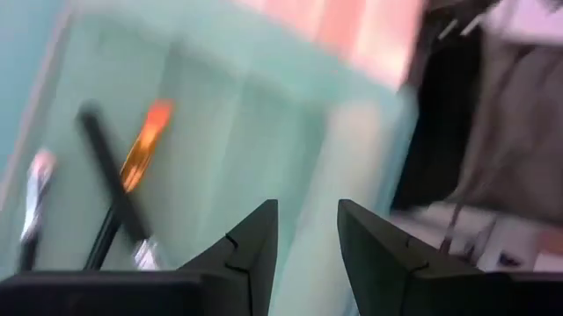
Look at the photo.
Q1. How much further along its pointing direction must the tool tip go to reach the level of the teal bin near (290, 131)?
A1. 4.0 inches

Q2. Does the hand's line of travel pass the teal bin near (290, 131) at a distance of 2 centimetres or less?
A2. Yep

